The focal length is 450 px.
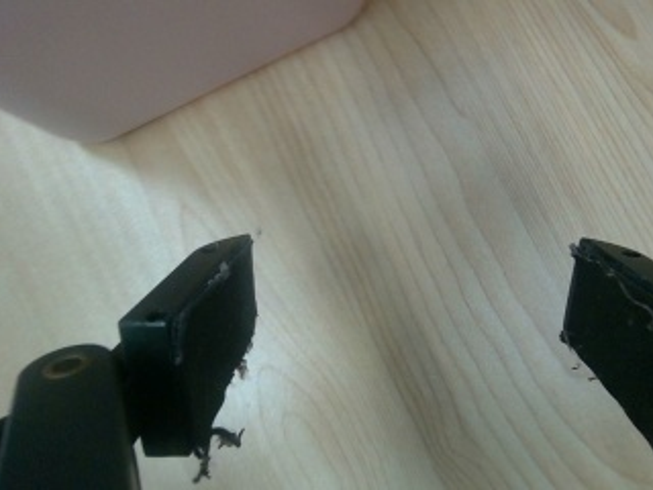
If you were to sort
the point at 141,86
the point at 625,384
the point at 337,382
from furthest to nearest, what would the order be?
the point at 337,382 > the point at 141,86 > the point at 625,384

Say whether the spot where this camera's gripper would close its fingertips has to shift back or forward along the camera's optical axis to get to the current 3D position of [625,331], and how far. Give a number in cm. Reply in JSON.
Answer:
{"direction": "back", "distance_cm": 3.6}

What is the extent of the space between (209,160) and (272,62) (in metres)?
0.051

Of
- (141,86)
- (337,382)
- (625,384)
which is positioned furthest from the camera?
(337,382)

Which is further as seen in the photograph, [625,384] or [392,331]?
[392,331]

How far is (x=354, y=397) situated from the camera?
0.189 metres

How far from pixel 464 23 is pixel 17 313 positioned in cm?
22.9

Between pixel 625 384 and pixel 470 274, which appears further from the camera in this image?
pixel 470 274

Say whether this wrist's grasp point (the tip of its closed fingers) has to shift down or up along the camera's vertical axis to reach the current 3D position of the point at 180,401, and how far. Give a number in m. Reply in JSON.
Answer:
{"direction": "down", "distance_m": 0.017}

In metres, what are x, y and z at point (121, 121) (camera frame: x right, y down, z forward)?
(-0.080, -0.049, 0.181)

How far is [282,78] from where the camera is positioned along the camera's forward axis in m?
0.197

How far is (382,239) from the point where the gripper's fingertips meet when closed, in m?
0.083

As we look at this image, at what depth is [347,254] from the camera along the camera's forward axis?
0.632ft

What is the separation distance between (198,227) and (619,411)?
0.204 meters

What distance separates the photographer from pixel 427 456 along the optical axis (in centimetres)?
18.8

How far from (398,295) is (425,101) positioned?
3.45 inches

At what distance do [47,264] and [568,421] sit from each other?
233 millimetres

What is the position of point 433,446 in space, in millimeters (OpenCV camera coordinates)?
(47, 87, 188)

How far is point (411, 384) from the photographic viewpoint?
19.0 cm

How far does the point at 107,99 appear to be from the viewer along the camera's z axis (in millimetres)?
162

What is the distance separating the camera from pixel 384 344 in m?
0.190

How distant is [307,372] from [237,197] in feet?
0.264

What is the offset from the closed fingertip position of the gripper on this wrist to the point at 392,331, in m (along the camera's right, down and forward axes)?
(0.010, 0.031, 0.080)

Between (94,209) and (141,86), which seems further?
(94,209)

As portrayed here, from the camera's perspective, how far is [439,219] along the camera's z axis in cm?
19.4

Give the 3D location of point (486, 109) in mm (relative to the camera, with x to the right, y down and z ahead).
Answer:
(73, -62, 196)

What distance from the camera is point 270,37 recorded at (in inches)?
6.95
